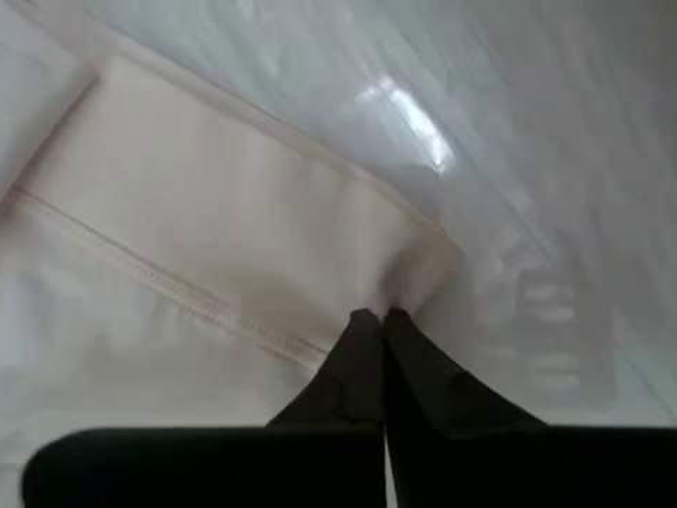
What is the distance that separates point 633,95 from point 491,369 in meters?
0.073

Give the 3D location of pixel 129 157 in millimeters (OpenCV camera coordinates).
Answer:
(-54, -25, 117)

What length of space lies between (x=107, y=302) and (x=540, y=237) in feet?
0.375

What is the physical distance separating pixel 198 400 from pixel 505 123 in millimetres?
107

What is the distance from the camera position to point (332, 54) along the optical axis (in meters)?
0.112

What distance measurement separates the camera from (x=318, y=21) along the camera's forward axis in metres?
0.112

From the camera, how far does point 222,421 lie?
124 millimetres

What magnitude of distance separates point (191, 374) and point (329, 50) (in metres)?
0.092

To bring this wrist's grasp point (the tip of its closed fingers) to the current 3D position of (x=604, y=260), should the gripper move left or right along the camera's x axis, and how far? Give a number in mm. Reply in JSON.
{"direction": "right", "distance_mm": 55}

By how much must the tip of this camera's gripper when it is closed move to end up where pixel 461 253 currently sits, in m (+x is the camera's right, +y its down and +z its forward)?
(0.021, -0.019, 0.004)

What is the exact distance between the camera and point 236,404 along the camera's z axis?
12.3cm

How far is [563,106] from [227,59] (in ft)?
0.271

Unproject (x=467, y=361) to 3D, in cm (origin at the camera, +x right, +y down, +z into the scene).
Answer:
(3.2, 2.7, 11.2)

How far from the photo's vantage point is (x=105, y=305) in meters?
0.124

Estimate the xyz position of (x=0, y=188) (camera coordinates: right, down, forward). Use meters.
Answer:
(-0.090, -0.017, 0.119)

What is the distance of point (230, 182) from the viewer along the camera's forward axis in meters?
0.115

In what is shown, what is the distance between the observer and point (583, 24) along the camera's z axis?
0.108 metres

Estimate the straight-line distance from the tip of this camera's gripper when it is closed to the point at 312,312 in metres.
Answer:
0.019

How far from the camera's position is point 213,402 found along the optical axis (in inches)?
4.87

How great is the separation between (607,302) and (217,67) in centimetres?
11.2

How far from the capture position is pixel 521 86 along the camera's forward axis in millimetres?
110
